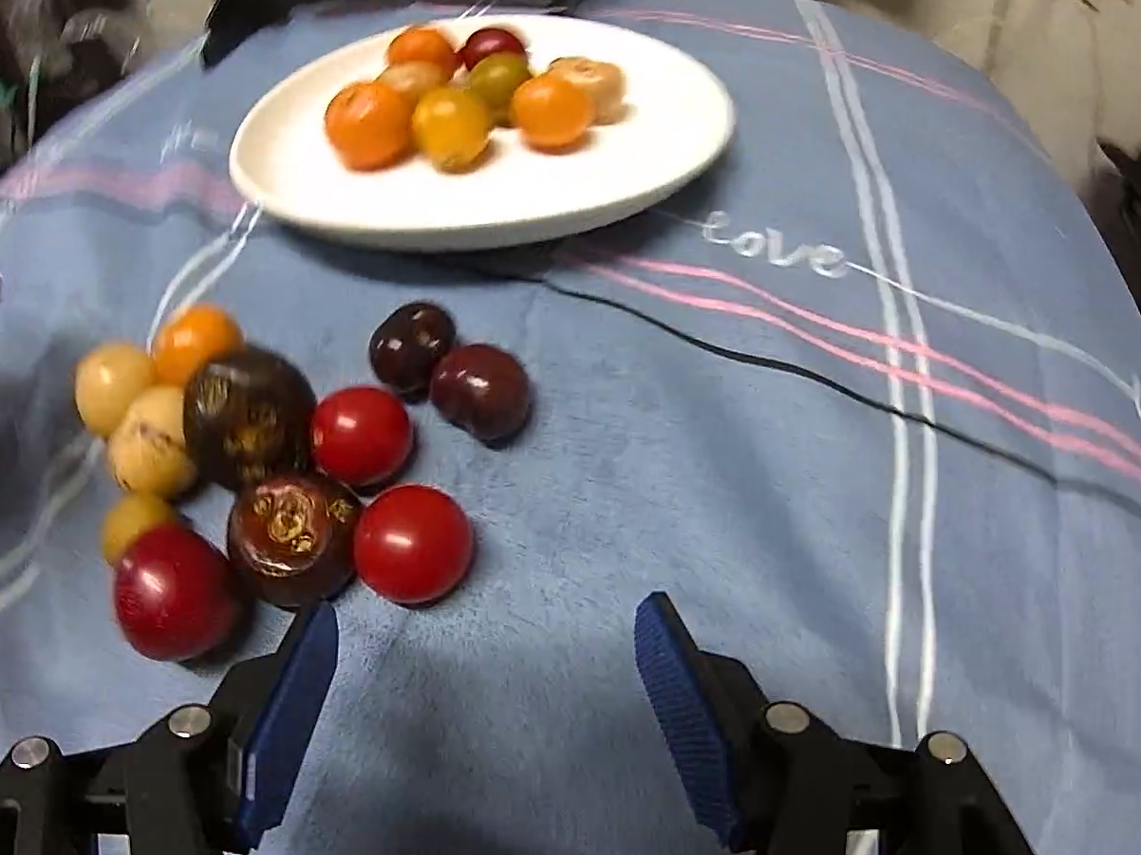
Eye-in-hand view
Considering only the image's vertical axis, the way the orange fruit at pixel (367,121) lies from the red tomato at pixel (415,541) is up.
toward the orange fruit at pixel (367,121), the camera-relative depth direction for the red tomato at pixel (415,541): farther
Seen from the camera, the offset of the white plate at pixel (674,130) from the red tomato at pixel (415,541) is 111 mm right, 184 mm up and 102 mm forward.
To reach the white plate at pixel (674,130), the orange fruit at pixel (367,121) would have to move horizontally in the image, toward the right.
